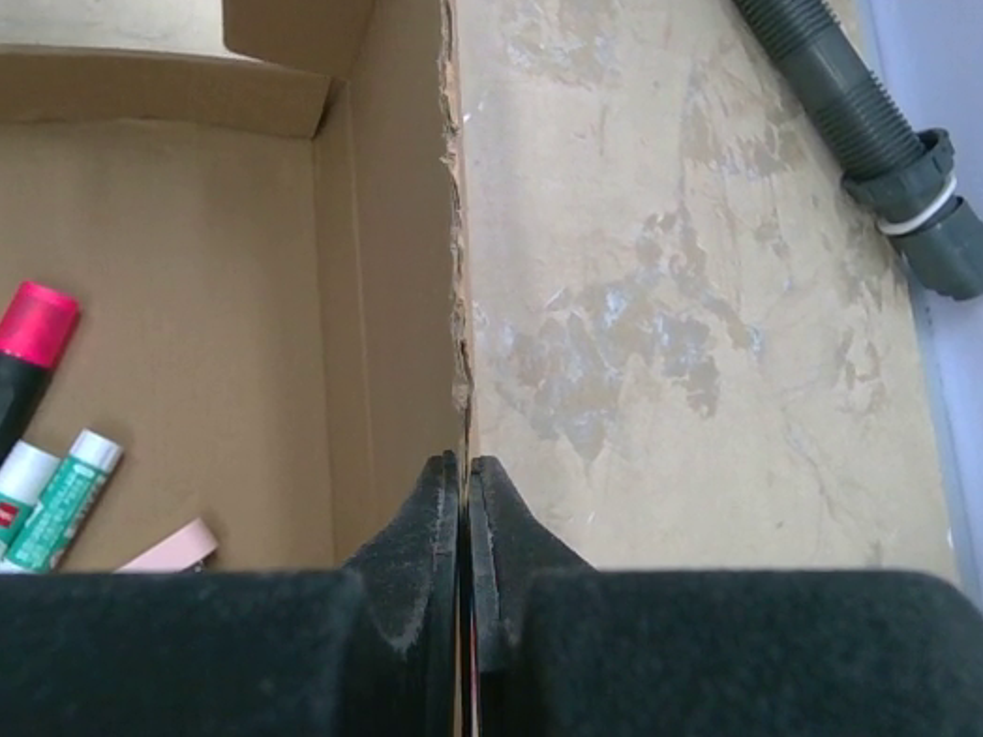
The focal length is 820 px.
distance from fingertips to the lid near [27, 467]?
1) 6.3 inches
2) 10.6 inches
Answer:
2
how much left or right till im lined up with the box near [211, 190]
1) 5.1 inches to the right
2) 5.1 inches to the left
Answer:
2
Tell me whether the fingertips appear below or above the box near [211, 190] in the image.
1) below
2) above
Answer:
1
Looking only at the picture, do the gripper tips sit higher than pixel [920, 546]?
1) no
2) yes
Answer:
2
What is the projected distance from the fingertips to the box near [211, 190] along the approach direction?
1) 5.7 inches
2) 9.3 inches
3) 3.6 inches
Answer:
2
